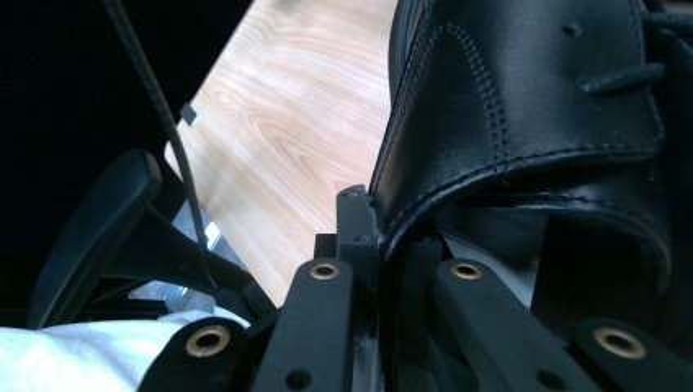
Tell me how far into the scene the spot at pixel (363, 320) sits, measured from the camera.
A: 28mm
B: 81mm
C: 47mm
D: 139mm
B
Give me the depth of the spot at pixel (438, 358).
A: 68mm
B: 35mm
A
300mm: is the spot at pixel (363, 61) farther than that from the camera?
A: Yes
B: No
A
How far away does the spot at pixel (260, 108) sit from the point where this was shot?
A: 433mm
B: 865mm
A
